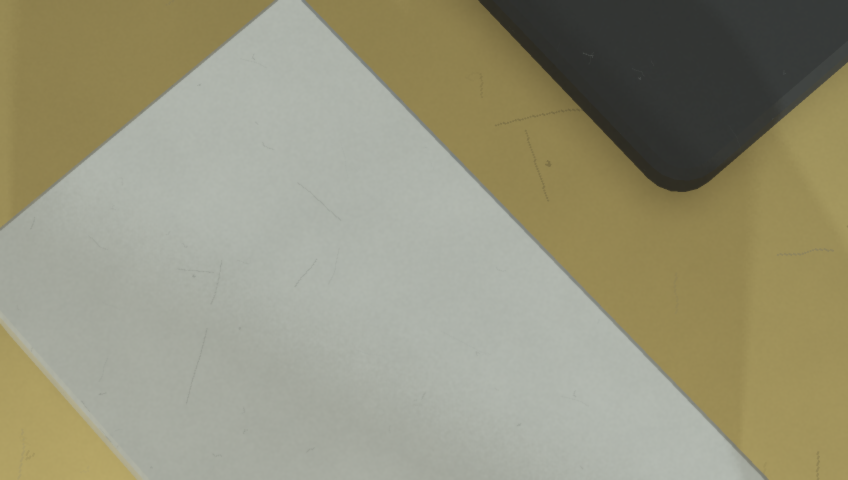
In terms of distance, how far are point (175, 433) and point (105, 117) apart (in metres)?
0.10

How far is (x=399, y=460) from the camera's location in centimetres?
37.9

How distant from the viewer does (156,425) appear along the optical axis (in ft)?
1.25

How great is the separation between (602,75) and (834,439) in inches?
3.57

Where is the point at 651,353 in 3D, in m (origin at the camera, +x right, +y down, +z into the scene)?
(0.048, 0.024, 0.440)

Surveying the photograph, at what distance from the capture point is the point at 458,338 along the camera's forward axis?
1.264ft

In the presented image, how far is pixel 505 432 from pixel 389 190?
0.167 feet

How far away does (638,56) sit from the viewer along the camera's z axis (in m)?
0.45

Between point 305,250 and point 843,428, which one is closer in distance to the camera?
point 305,250

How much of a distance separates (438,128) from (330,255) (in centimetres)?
7.3

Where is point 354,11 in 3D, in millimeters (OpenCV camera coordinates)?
(-15, -51, 462)

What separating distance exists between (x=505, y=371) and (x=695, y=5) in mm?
109

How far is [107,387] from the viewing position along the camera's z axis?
383 millimetres

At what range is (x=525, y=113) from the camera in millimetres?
456

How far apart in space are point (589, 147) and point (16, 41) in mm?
128

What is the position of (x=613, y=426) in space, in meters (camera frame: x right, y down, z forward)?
(0.035, 0.034, 0.381)

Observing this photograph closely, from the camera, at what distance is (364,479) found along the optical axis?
14.88 inches

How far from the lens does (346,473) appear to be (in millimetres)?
378

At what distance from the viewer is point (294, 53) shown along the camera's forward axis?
40.2 cm

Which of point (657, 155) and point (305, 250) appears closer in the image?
point (305, 250)

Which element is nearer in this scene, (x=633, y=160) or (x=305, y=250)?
(x=305, y=250)
